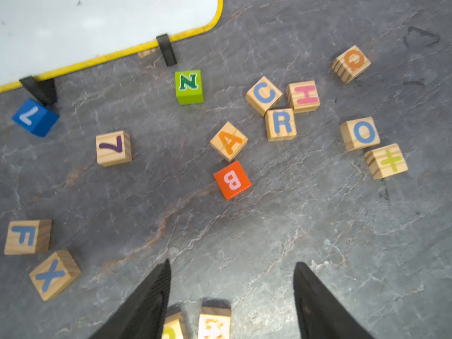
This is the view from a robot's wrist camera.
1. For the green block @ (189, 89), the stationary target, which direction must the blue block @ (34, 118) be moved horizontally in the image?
right
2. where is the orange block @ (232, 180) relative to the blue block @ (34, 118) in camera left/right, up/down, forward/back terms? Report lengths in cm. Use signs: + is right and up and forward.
(+21.8, -6.4, -1.3)
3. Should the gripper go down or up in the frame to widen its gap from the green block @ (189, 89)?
down
